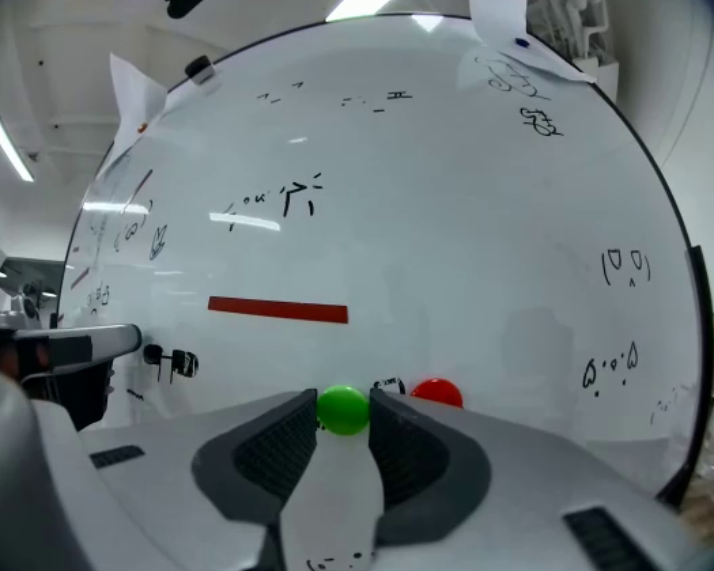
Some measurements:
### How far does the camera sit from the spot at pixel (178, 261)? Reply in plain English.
About 15 cm from the camera.

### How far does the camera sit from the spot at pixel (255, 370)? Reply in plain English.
About 12 cm from the camera.

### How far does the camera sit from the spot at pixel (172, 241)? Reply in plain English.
About 15 cm from the camera.

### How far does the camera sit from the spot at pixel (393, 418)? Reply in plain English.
About 7 cm from the camera.

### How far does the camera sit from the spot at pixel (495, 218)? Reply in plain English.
About 12 cm from the camera.

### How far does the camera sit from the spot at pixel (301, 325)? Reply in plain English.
About 12 cm from the camera.

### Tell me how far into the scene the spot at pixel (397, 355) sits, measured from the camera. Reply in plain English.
About 11 cm from the camera.

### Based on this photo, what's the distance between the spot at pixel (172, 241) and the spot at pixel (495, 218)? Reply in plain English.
Estimated: 27 cm.

